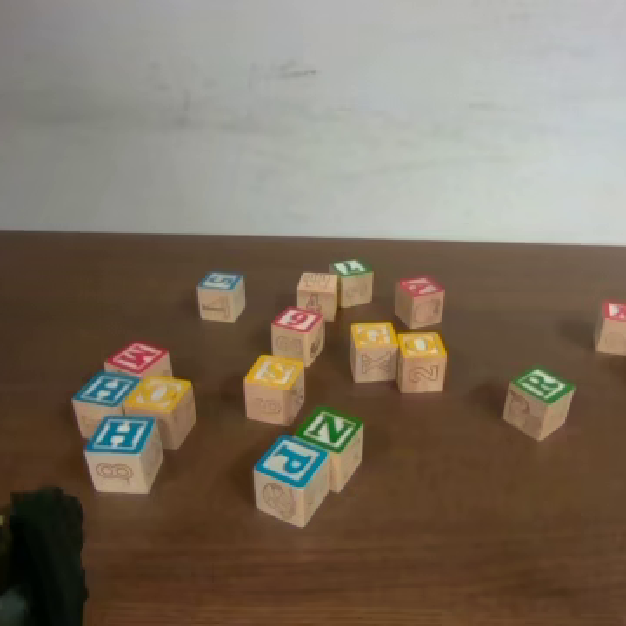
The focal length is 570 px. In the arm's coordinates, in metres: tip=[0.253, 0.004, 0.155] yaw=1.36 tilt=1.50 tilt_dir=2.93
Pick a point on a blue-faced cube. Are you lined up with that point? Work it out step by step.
Blue-faced cube: pixel (124, 454)
Going straight down, the gripper lands: below the image
Gap right in the image: about -0.115 m
Gap up in the image: about 0.150 m
Image right, in the arm's axes = (cos(yaw), sin(yaw)) = (cos(1.36), sin(1.36)) = (0.209, 0.978)
Image up, in the arm's axes = (-sin(yaw), cos(yaw)) = (-0.978, 0.209)
Move = gap right * image right + gap up * image up = -0.115 * (0.209, 0.978) + 0.150 * (-0.978, 0.209) = (-0.171, -0.081) m
Target = tip + move = (0.253, 0.004) + (-0.171, -0.081) = (0.082, -0.077) m
Distance to move = sqrt((-0.171)^2 + (-0.081)^2) = 0.189 m
Lined up (within 0.02 m)? 0.189 >= 0.02, so no
